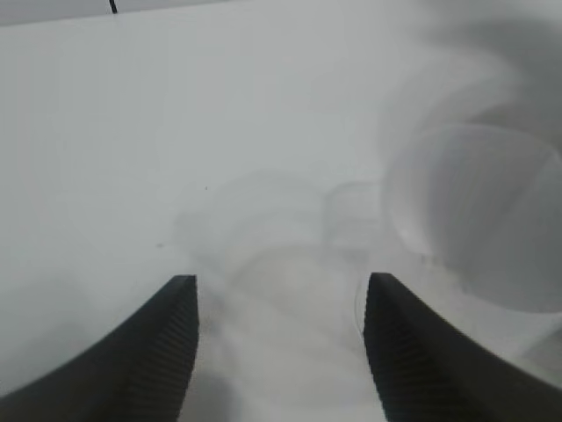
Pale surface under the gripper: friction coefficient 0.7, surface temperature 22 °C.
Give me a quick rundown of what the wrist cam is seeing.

Two dark, blurry gripper fingers come in from the bottom edge over a pale, mostly bare surface. A pale rounded object that looks like a cup sits at the right, with soft shadows around it. The image is slightly out of focus.

What is the distance between the camera and the spot at column 90, row 407 (centimetres)? Just the number.

6.3

What's the distance to the spot at column 9, row 189 from the camera position (centimetres)? Just the number.

24.7

Say the depth of the point seen at column 478, row 225. Give it in centimetres. Just the number.

24.9

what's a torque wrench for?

It tightens a bolt or nut to a specific torque so it's neither too loose nor overtightened.

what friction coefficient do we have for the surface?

The surface's friction coefficient is given as 0.7.

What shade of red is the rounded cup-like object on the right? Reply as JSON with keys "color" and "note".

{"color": "white or pale grey", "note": "The cup-like object on the right isn't red."}

